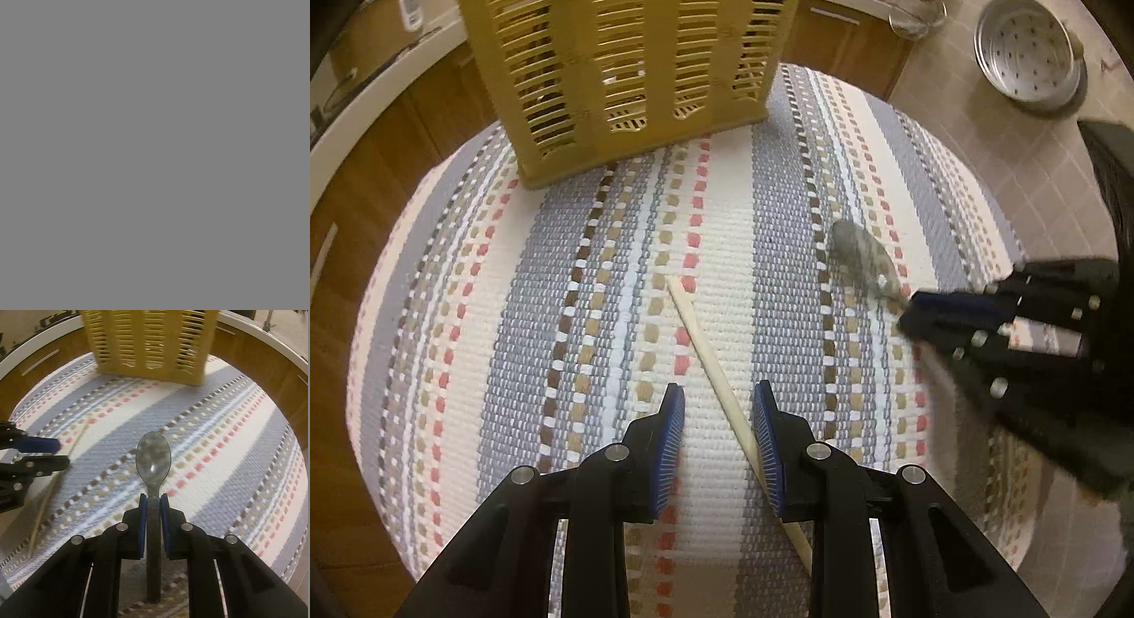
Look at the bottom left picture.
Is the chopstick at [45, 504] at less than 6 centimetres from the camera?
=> no
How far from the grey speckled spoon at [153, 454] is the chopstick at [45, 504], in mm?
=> It comes to 135 millimetres.
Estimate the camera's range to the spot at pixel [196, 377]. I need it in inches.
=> It's 7.0 inches away.
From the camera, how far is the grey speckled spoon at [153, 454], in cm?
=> Close to 13.8 centimetres.
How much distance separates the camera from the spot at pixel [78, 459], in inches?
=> 5.8 inches from the camera.
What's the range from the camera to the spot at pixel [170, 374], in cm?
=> Its depth is about 18.3 centimetres.
